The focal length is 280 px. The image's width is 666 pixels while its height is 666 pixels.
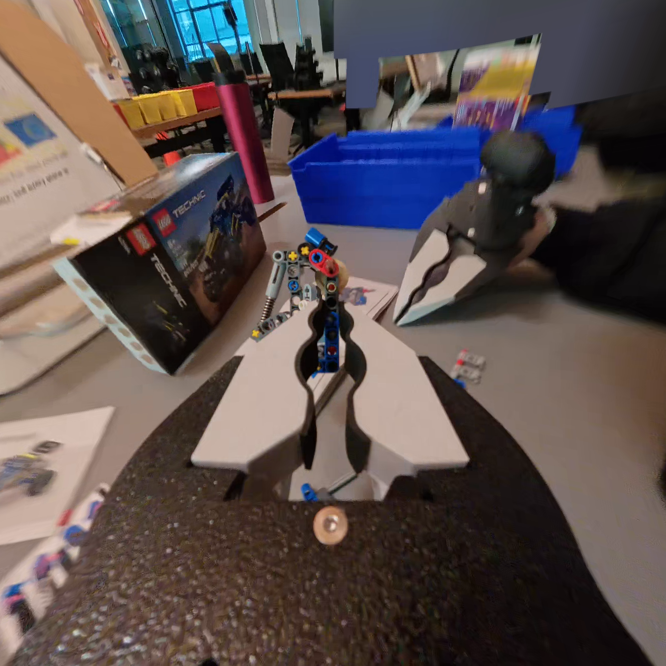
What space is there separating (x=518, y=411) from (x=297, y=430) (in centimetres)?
22.6

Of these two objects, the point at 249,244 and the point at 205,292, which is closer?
the point at 205,292

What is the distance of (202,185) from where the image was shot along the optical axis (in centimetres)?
30.1

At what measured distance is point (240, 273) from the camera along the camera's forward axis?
0.383 metres

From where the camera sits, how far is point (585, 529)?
17.0 cm

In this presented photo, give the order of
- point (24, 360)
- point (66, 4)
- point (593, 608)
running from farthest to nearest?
1. point (66, 4)
2. point (24, 360)
3. point (593, 608)

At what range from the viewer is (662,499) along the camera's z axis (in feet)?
0.579

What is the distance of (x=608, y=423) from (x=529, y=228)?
0.560 feet

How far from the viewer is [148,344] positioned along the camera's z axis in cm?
25.6

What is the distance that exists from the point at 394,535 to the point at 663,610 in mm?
215

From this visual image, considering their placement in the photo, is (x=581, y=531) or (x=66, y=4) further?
(x=66, y=4)

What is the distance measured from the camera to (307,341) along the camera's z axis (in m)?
0.103

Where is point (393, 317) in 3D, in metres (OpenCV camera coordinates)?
(0.069, -0.017, 0.319)

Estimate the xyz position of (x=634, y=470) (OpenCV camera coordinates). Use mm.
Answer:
(204, 93, 189)

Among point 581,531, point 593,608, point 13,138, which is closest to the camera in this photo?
point 593,608

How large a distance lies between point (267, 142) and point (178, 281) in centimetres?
483.4

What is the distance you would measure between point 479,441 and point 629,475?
0.697 ft

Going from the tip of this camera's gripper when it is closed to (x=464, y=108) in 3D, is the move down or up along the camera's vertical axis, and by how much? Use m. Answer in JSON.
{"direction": "up", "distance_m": 0.479}

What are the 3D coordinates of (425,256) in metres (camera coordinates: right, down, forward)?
(0.095, -0.079, 0.287)

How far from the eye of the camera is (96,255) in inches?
8.07

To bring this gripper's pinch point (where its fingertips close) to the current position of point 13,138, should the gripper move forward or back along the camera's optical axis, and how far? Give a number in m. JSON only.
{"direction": "forward", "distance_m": 0.113}

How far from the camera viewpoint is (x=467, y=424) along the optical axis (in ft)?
0.241

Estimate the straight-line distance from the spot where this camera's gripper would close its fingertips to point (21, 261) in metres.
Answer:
0.315

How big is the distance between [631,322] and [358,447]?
0.360m

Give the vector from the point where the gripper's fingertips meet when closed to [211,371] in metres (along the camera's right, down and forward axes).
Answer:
(-0.127, 0.054, 0.139)

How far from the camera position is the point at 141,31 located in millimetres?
4804

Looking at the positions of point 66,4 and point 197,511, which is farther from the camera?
point 66,4
